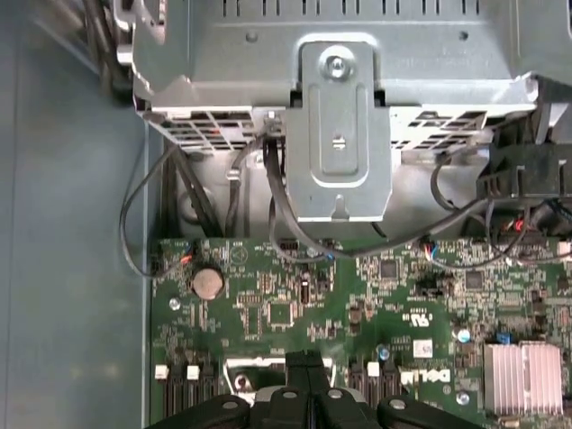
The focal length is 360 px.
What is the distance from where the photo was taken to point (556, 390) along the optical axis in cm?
22.9

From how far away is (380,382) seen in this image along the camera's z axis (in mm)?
232

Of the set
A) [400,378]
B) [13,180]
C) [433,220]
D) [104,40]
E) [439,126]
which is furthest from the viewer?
[433,220]

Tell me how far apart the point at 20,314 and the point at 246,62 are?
0.458 ft

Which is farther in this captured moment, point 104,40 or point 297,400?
point 104,40

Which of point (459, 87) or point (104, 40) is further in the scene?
point (459, 87)

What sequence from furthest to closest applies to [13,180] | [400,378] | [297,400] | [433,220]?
[433,220] > [400,378] > [13,180] > [297,400]

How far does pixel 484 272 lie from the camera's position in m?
0.242

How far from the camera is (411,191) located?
0.853 feet

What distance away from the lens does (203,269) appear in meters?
0.239

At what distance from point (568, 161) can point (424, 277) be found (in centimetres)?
10.7

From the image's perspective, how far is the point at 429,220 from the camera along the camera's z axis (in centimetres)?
25.9

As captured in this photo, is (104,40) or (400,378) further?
(400,378)

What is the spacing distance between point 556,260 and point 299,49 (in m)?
0.221

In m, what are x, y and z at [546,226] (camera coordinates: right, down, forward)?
(0.179, 0.008, 0.244)

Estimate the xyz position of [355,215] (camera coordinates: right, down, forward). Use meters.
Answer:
(0.032, 0.001, 0.163)

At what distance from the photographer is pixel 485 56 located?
16.8 cm

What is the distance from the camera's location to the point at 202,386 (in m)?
0.235

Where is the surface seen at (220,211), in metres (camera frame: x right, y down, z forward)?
(-0.048, -0.002, 0.263)

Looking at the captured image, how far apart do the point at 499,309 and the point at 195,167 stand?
0.237m

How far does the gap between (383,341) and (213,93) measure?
18.9 cm

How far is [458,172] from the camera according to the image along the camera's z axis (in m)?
0.262

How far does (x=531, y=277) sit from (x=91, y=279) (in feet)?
0.897
